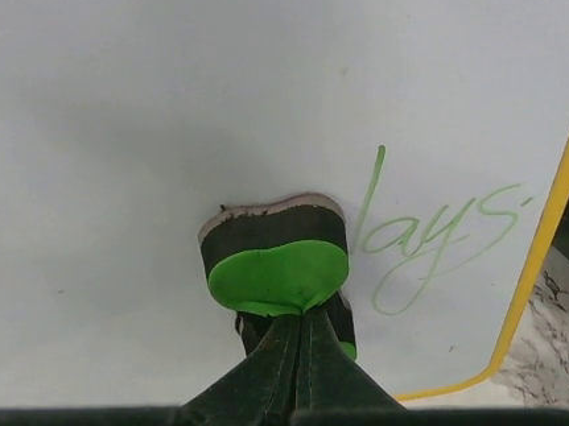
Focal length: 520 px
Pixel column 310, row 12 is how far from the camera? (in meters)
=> Pixel column 310, row 12 sits about 0.111 m away.
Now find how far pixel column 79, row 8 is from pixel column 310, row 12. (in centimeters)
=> Roughly 4.5 cm in a straight line.
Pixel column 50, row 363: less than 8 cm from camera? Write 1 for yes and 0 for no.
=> 0
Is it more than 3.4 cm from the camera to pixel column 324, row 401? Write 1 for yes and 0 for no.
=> 1
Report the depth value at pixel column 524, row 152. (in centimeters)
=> It's roughly 13.9 cm from the lens.
